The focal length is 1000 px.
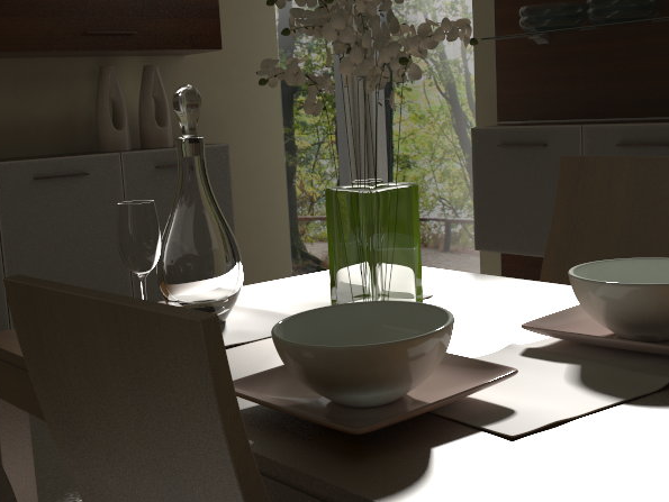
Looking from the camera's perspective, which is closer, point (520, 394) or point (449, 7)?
point (520, 394)

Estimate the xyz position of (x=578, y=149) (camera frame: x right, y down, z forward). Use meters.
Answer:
(1.00, -0.42, 4.12)

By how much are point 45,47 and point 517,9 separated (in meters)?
2.15

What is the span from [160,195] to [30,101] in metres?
0.71

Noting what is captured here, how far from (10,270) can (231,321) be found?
8.58 ft

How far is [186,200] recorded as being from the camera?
5.74 ft

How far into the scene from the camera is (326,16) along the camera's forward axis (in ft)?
5.00

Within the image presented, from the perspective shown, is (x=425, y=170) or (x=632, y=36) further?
(x=425, y=170)

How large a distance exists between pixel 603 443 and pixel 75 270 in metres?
3.54

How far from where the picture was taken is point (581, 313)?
161cm

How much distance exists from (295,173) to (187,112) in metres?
3.89

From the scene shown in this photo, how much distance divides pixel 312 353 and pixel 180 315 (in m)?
0.41

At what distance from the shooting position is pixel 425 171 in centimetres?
555

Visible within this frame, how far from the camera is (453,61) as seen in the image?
17.3 feet

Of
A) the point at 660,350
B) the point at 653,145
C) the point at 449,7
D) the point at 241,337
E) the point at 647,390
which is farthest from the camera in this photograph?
the point at 449,7

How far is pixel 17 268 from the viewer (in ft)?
13.7

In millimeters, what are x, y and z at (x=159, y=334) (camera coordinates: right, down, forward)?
(-144, 68, 817)

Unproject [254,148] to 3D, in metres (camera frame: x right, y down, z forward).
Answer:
(-0.42, -0.54, 5.30)

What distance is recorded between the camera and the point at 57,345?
971 mm

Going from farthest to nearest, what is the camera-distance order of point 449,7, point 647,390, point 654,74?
point 449,7 → point 654,74 → point 647,390

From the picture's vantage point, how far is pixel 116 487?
3.29 feet

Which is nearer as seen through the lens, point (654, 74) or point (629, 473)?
point (629, 473)

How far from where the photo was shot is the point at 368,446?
1124 millimetres
